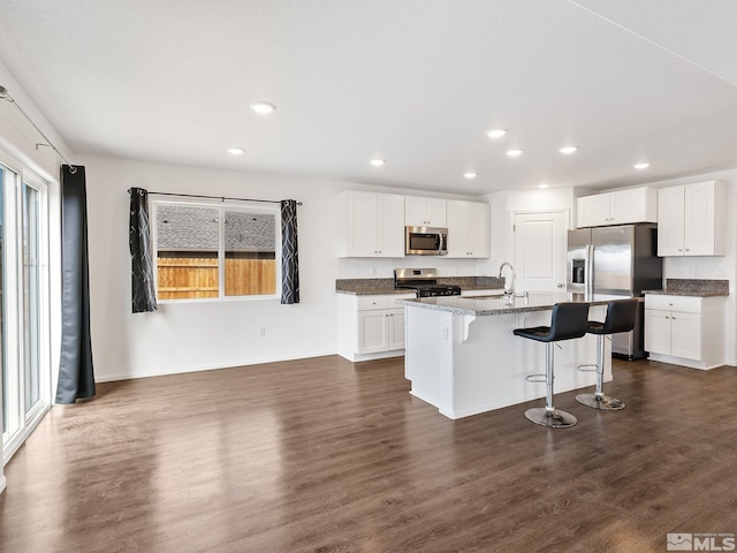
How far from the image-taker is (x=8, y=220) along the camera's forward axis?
113 inches

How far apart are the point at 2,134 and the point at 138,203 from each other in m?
2.04

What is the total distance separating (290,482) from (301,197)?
377 cm

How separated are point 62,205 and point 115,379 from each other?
1.92 meters

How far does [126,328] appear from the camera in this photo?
4473 millimetres

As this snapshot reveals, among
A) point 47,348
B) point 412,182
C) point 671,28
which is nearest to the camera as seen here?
point 671,28

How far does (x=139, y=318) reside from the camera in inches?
178

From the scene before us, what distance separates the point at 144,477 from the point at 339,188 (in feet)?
13.5

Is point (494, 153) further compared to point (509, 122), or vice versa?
point (494, 153)

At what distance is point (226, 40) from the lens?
2.09 m

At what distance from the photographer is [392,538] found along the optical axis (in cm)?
184

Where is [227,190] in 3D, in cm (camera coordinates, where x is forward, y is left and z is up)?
(493, 170, 104)

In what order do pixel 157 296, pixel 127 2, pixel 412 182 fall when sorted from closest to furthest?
1. pixel 127 2
2. pixel 157 296
3. pixel 412 182

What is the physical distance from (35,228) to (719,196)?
23.4 feet

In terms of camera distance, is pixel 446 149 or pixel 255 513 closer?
pixel 255 513

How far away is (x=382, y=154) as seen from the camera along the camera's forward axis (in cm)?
425

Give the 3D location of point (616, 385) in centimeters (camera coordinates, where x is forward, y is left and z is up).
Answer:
(412, -251, -110)

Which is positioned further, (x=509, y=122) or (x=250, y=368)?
(x=250, y=368)

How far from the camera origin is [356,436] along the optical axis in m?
2.94

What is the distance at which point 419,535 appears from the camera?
6.12 feet

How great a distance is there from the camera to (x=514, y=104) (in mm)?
2914

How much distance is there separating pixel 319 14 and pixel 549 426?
10.1ft

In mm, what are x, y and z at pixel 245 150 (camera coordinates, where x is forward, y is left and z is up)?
(4074, 1224, 1259)
